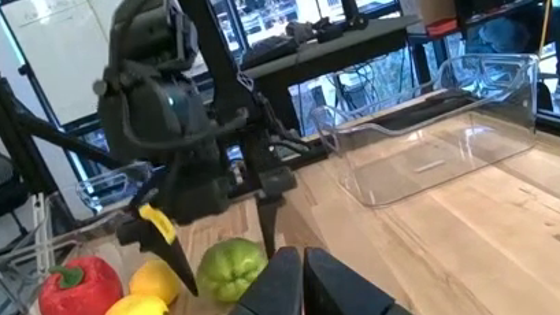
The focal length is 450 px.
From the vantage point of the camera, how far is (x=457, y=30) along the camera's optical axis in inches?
87.27

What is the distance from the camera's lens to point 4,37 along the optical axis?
122.86 inches

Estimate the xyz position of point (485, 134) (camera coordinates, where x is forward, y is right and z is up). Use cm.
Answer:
(55.1, 24.9, 2.7)

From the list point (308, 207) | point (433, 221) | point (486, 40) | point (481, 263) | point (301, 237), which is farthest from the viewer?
point (486, 40)

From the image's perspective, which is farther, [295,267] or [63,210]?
[63,210]

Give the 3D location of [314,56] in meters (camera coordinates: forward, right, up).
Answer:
(1.114, 0.083, 0.244)

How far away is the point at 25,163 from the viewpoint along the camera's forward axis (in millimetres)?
713

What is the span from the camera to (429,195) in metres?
0.528

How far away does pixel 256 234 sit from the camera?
0.572 metres

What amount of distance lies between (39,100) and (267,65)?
8.805 ft

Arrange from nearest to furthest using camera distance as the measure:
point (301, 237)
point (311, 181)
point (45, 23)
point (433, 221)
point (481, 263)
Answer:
point (481, 263), point (433, 221), point (301, 237), point (311, 181), point (45, 23)

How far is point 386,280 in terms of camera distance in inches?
15.74

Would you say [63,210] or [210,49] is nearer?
[210,49]

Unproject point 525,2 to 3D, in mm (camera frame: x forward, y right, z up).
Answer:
(2190, 1155, 730)

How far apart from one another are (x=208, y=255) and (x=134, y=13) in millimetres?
239

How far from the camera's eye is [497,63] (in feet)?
2.018

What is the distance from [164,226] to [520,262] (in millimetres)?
309

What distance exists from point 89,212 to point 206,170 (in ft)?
1.503

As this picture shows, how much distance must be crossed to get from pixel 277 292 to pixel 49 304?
0.425 m

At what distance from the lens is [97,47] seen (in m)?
3.197

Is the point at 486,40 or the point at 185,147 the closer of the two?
the point at 185,147

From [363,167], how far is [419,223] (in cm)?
9.7

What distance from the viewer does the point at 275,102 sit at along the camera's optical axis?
1.124m
